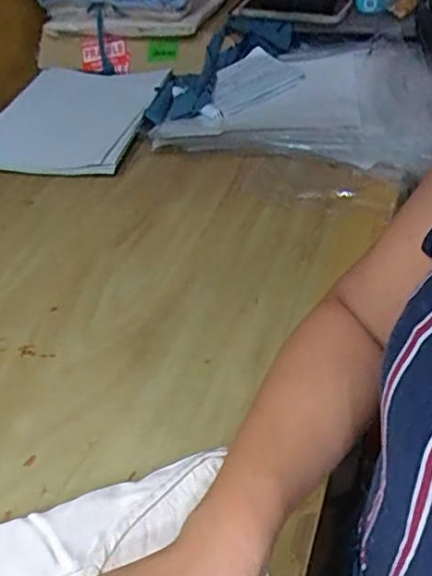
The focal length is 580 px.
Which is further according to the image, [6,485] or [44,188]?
[44,188]

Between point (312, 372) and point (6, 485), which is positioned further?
point (6, 485)

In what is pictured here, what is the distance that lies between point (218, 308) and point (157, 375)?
0.317 ft

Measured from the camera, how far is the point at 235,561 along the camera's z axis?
247mm

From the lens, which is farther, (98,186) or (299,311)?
(98,186)

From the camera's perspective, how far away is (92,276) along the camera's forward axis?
1.957 ft

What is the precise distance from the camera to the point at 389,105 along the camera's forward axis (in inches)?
27.76

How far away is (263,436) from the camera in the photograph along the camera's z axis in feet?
0.998

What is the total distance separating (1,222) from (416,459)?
0.590 meters

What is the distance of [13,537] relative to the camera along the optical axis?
0.364 meters

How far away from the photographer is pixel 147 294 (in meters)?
0.570

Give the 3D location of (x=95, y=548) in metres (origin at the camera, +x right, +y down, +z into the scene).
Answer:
(-0.074, 0.161, 0.355)

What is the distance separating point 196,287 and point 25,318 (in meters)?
0.168

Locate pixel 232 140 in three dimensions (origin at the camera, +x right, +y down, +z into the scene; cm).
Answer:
(2.1, -18.5, 74.0)

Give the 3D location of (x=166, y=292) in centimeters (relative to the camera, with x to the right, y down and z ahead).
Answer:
(-4.9, 0.5, 57.1)

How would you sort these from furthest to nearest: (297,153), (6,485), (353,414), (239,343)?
1. (297,153)
2. (239,343)
3. (6,485)
4. (353,414)

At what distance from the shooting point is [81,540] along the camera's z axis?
1.175ft

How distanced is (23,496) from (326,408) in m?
0.246

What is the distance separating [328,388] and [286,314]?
0.214 m

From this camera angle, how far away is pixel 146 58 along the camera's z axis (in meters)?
0.917

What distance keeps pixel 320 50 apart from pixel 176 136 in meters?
0.287

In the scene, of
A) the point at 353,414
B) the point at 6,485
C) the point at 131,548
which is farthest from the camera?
the point at 6,485

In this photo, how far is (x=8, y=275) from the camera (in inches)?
24.53
